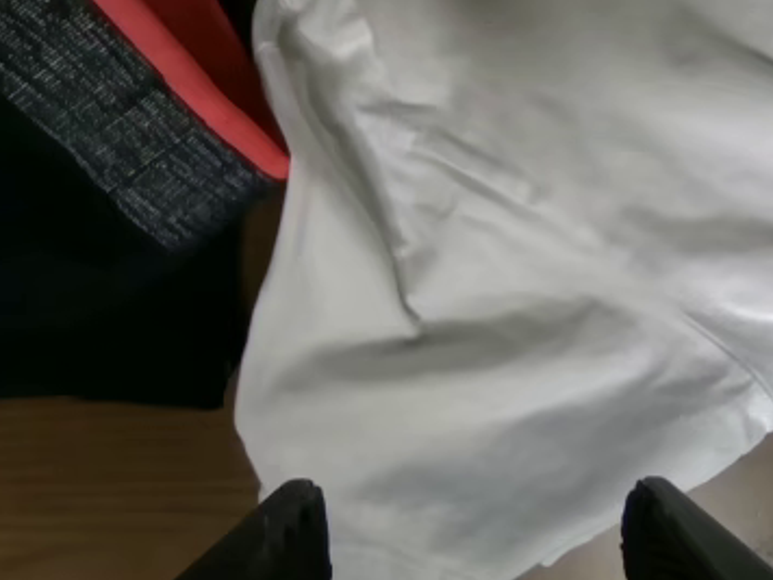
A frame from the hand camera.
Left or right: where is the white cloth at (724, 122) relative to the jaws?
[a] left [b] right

[b] right

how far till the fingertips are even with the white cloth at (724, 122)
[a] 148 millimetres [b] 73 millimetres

[a] 148 millimetres

